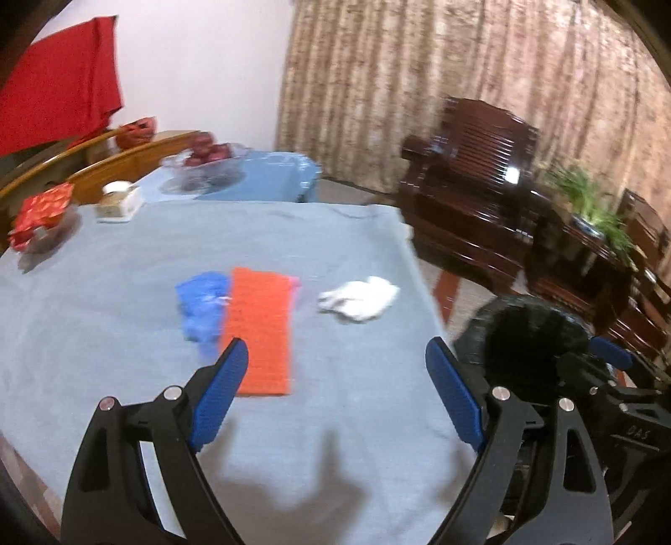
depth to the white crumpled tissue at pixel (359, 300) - 1 ft.
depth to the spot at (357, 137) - 7 ft.
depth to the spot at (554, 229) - 4 ft.
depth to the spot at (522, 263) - 4 ft.
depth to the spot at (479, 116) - 4 ft.
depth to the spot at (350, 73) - 6 ft.
